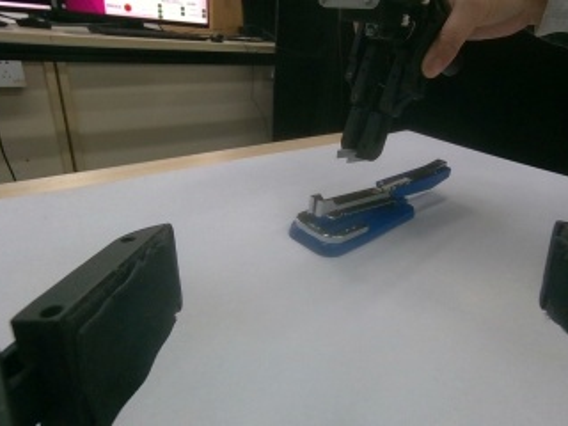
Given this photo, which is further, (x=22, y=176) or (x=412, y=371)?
(x=22, y=176)

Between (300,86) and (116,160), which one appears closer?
(300,86)

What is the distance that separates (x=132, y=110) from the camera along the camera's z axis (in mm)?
1359

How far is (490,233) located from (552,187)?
0.723 ft

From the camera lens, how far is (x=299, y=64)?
1.235 meters

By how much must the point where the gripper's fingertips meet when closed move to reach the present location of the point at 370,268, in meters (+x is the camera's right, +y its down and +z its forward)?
(0.048, 0.037, 0.188)

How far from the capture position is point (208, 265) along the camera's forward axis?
0.294 meters

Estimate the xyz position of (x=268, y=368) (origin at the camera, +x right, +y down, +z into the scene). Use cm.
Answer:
(-0.8, 8.4, 21.1)

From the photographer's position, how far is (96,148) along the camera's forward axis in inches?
52.62

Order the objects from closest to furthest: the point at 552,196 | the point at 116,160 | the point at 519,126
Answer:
the point at 552,196
the point at 519,126
the point at 116,160

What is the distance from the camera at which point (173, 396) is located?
7.63 inches

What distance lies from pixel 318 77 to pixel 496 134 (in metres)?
0.598

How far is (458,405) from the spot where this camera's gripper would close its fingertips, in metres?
0.140

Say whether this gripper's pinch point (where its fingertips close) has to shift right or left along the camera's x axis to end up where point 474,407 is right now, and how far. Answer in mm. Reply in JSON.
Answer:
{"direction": "right", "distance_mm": 78}

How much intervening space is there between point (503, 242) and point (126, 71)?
50.89 inches

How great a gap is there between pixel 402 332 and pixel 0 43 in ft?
3.835

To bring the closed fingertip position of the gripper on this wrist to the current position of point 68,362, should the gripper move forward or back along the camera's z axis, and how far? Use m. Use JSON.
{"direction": "back", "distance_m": 0.053}

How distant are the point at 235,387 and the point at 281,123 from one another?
122.5 cm

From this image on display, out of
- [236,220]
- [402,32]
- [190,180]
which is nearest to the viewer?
[402,32]

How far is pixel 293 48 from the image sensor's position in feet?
4.035

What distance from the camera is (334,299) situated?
265 millimetres

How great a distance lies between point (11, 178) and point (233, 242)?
121.5 centimetres

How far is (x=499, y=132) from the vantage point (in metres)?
0.767

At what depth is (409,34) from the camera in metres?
0.283

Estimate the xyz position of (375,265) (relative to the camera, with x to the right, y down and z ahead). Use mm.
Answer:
(74, 42, 305)

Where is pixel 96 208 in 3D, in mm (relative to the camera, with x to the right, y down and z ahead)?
(-166, -4, 362)

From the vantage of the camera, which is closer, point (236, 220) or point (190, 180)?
point (236, 220)
